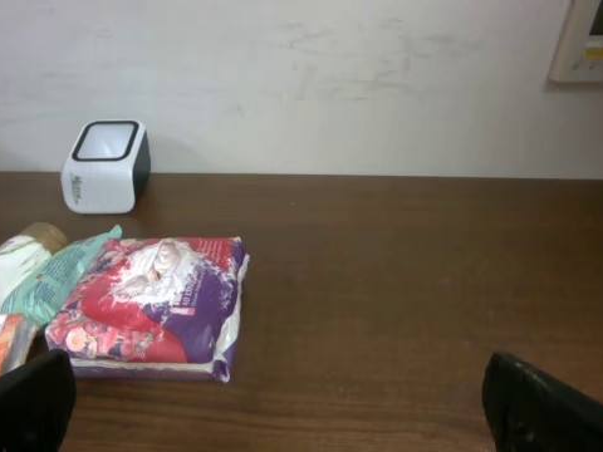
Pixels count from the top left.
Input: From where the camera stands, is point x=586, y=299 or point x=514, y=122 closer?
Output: That would be point x=586, y=299.
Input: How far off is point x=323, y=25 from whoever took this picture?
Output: Around 534 mm.
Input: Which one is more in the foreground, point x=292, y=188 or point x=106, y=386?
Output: It's point x=106, y=386.
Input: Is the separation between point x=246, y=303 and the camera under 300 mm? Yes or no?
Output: No.
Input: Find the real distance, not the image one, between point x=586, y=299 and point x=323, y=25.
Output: Approximately 430 mm.
